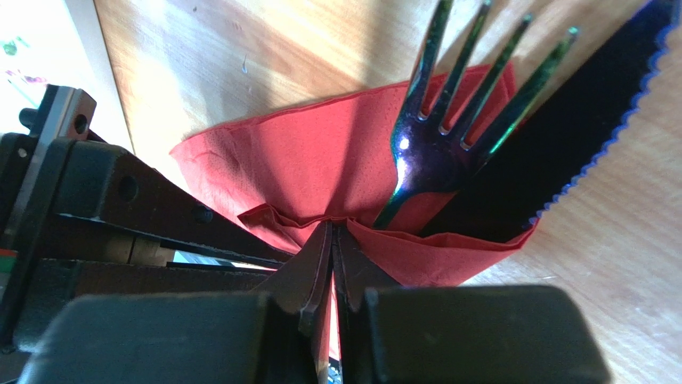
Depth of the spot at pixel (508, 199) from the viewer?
Roughly 8.5 centimetres from the viewpoint.
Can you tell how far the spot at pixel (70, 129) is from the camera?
Depth: 10.0 centimetres.
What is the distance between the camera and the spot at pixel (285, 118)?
Depth: 12.4 centimetres.
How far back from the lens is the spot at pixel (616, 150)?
Maybe 6.4 centimetres.
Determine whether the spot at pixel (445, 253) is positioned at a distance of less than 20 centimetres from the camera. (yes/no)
yes
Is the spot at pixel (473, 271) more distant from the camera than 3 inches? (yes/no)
yes
